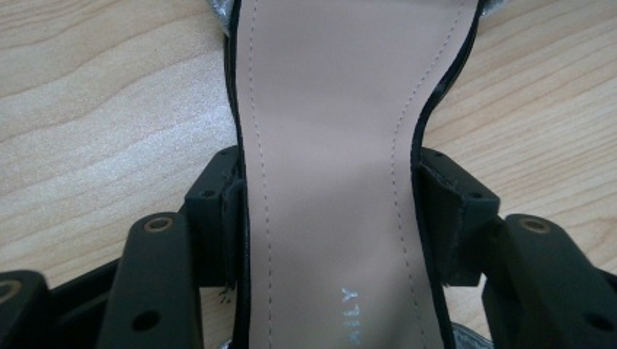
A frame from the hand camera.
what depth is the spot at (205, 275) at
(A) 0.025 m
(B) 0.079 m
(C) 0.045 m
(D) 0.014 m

(B)

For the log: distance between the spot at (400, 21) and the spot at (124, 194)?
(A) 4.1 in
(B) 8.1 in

(A)

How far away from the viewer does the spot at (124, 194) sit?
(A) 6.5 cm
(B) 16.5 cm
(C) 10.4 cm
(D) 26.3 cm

(C)

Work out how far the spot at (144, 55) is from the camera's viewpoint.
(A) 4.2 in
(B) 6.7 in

(A)

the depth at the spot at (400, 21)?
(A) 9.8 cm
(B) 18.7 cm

(A)

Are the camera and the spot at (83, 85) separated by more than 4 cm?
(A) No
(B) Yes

(B)

